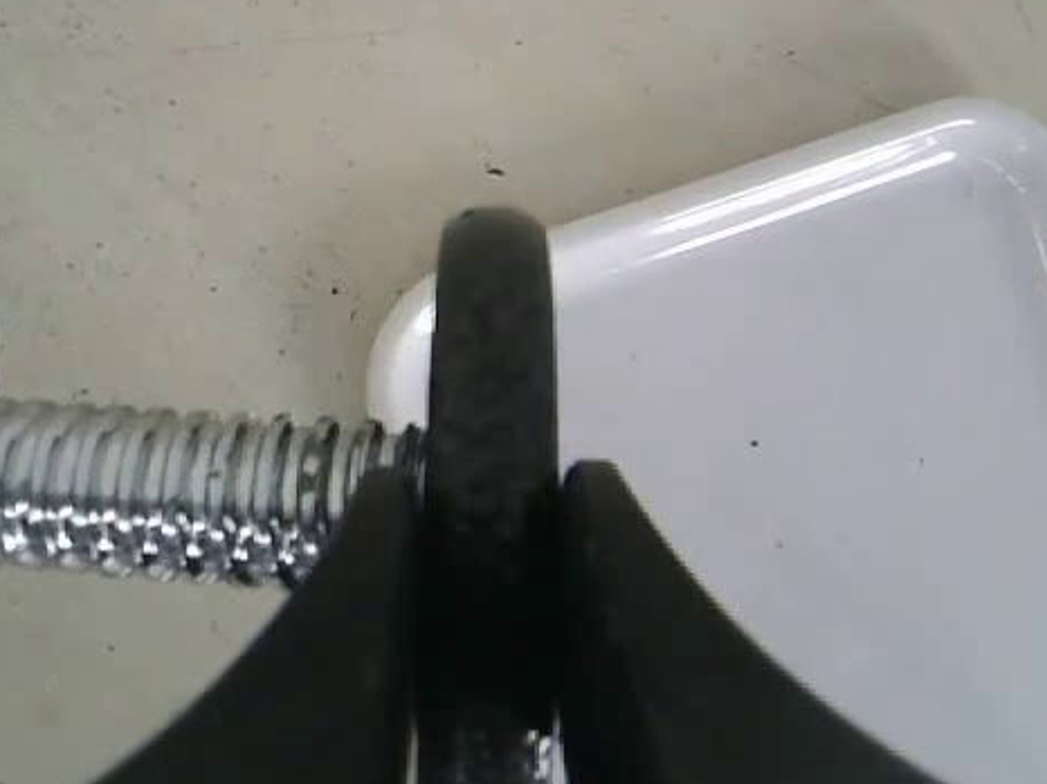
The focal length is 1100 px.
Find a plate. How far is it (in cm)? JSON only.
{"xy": [488, 409], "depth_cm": 10.2}
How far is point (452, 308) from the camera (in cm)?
10.7
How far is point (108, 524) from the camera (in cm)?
14.8
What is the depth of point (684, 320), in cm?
28.7
